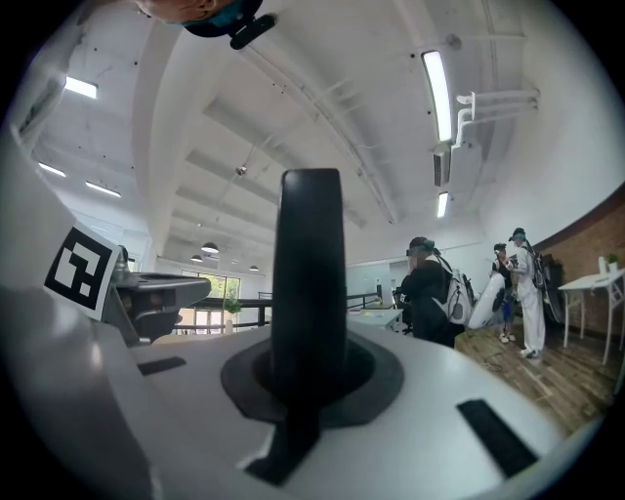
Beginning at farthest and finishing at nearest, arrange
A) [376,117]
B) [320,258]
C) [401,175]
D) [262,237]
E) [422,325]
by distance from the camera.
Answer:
1. [262,237]
2. [401,175]
3. [376,117]
4. [422,325]
5. [320,258]

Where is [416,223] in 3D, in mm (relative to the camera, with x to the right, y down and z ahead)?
(2737, -609, 3583)

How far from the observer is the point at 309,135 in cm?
188.9

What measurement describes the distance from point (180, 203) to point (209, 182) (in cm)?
124.8

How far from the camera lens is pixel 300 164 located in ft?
7.88

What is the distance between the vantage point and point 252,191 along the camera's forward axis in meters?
2.81

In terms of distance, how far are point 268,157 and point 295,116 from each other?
0.82m

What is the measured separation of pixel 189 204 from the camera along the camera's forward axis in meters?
2.94

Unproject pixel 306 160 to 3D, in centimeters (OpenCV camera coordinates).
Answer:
(-16.7, -144.2, 232.4)

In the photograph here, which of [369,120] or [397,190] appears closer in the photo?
[369,120]

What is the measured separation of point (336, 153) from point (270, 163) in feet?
3.64

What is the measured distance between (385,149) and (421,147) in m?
0.61

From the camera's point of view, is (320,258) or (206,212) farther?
(206,212)

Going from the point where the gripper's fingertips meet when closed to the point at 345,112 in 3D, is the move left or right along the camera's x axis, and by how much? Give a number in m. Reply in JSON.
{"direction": "right", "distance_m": 0.385}

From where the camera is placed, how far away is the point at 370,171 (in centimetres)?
237.5

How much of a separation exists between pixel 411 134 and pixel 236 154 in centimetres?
277.2

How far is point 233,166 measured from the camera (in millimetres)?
2304

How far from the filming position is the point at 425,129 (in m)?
1.53

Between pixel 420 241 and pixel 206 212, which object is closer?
pixel 420 241

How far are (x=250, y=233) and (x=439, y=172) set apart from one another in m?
4.80

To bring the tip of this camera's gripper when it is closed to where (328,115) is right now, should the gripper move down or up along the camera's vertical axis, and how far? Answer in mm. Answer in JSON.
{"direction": "up", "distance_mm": 1747}

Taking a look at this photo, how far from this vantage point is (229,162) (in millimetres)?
2212

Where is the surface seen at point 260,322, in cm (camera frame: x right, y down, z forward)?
(-52.8, 73.4, 127.0)

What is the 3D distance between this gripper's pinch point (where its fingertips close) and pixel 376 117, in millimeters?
2442

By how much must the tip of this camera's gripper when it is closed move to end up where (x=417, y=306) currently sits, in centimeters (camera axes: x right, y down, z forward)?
(75.6, 39.5, 82.2)

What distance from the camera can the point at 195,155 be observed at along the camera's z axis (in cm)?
194.9

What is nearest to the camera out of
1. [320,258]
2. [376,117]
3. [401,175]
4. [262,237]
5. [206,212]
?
[320,258]
